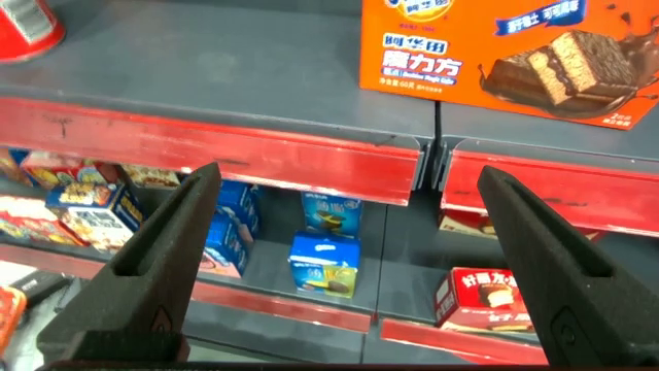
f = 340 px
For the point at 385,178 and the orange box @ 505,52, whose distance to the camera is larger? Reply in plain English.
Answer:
The point at 385,178 is the more distant one.
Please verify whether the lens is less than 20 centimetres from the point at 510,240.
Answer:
yes
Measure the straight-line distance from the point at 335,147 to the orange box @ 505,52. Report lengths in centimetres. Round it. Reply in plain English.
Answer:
Just about 12 centimetres.
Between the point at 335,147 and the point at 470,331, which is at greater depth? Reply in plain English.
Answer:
The point at 470,331, by depth.
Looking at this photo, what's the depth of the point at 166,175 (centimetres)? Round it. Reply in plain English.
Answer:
I'd say 65 centimetres.
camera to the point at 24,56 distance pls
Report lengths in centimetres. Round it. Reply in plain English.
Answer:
Somewhere near 28 centimetres.
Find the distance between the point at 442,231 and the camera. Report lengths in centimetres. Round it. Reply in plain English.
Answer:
62 centimetres, roughly.
